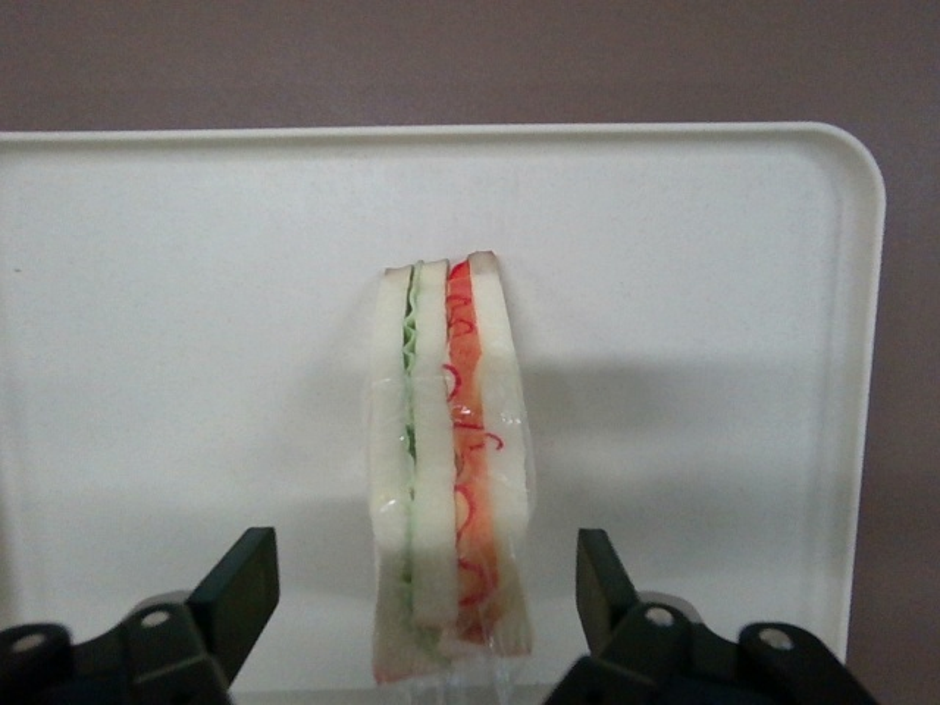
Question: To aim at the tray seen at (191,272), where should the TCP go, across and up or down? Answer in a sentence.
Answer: Lining up the fingers on the tray means moving them 10.3 cm left and 7.6 cm up.

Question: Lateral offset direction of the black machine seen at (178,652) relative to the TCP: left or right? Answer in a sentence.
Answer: In this image, the black machine seen at (178,652) sits on the gripper's left.

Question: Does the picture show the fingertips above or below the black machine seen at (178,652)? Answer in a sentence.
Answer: The fingertips appear above the black machine seen at (178,652) in the picture.

